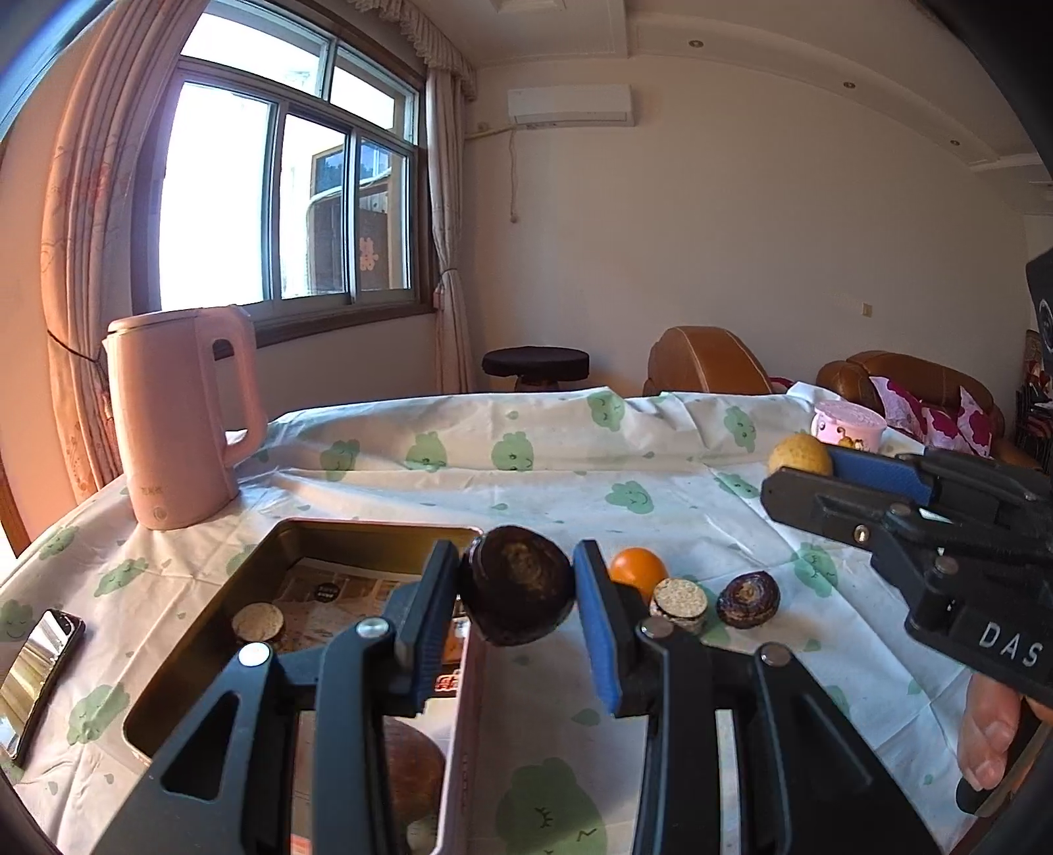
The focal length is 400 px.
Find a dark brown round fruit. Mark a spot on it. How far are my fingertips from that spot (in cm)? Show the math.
Where the fingertips would meet: at (514, 554), depth ≈ 13.1 cm
Dark brown round fruit: at (518, 596), depth ≈ 10.6 cm
Forward = object depth − fingertip depth = 10.6 − 13.1 = -2.5 cm
Right of the fingertips ≈ 0.1 cm
Down from the fingertips ≈ 0.5 cm
Straight-line distance = √(forward² + right² + down²) = √((-2.5)² + 0.1² + 0.5²) = 2.6 cm
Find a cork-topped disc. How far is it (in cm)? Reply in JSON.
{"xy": [680, 599], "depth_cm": 20.0}
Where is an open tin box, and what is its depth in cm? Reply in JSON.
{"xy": [290, 531], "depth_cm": 24.8}
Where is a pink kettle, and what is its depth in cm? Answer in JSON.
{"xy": [175, 415], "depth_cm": 28.2}
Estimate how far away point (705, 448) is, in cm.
42.9
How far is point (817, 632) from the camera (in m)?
0.183
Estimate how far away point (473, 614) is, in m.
0.107
